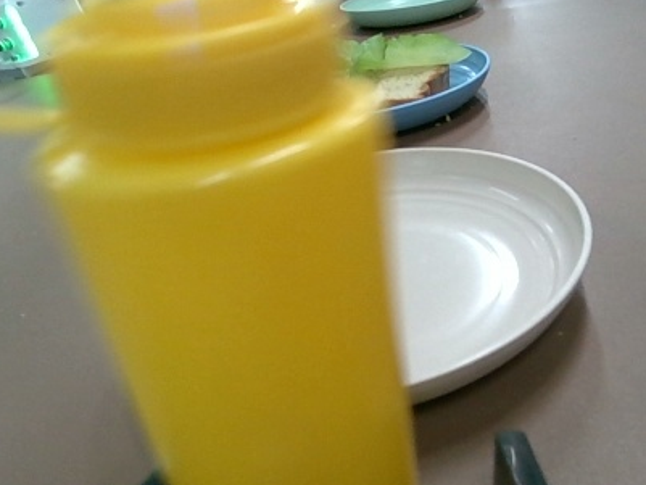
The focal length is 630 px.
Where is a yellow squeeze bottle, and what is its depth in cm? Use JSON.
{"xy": [207, 161], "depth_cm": 8.4}
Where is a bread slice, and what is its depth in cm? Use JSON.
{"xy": [400, 87], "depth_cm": 47.6}
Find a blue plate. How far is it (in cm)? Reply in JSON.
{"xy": [427, 108], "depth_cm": 43.9}
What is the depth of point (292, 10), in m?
0.081
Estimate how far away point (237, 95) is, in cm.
8.0
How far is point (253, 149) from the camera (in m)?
0.084
